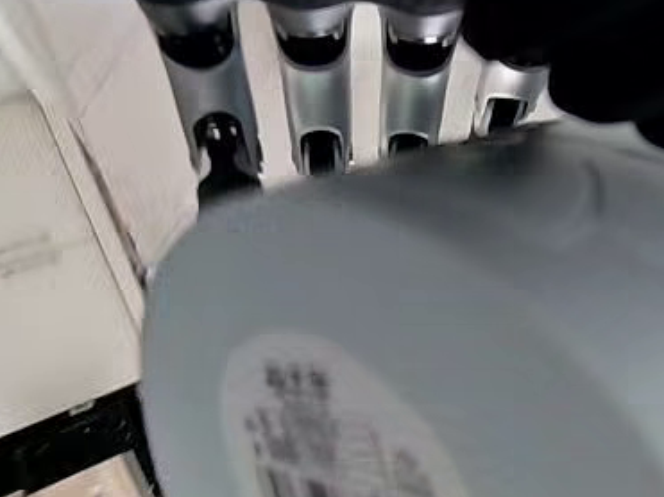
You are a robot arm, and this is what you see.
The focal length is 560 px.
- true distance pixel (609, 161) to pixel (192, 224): 2.2 inches
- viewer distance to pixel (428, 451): 2.3 inches
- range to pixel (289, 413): 2.8 inches
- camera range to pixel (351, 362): 2.4 inches
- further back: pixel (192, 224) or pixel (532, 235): Pixel (192, 224)
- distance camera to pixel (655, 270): 2.2 inches
